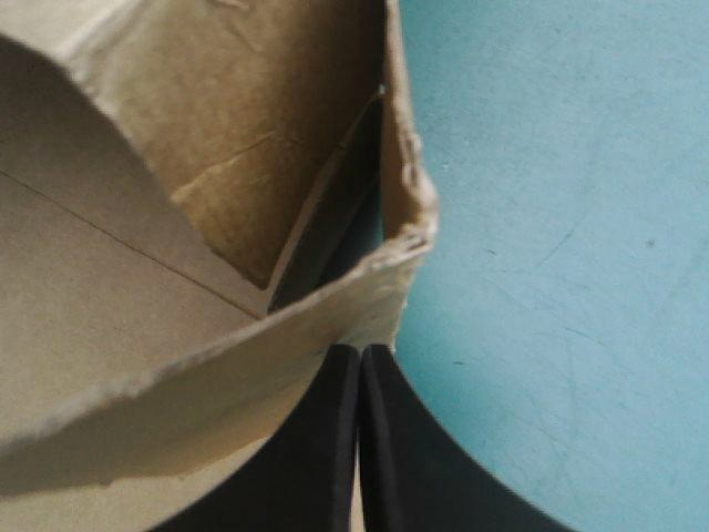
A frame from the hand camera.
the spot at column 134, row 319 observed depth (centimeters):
28.1
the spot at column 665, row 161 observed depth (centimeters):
26.9
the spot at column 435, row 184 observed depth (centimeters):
27.8
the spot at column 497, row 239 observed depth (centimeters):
27.0
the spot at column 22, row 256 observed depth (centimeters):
29.4
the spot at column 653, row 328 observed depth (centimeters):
25.6
